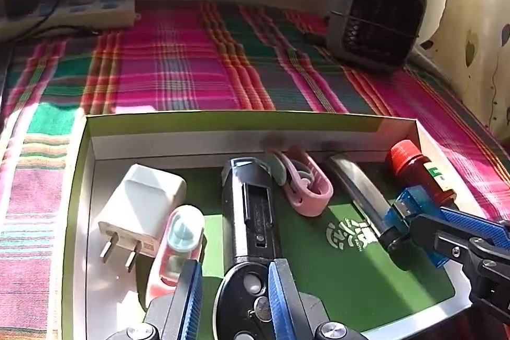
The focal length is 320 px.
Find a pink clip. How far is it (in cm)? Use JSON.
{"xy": [311, 197], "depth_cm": 17.5}
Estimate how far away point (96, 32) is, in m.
0.32
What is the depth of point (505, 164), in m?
0.29
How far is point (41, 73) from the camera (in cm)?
25.1
